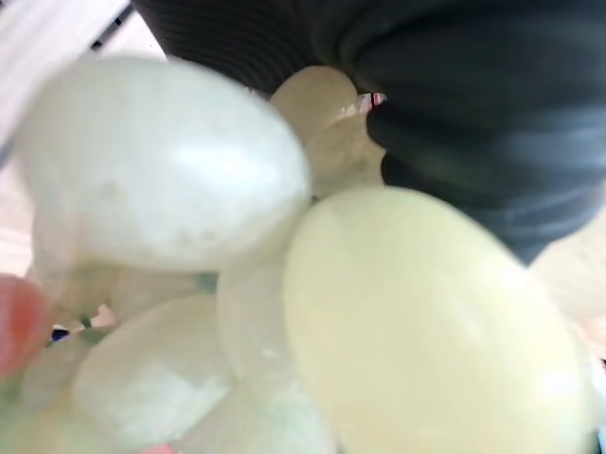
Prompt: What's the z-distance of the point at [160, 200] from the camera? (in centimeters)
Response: 5

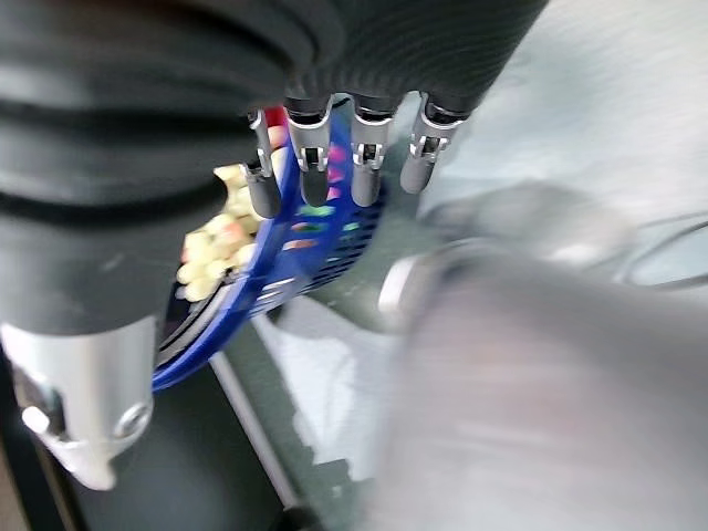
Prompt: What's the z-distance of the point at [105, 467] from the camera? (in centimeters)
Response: 6

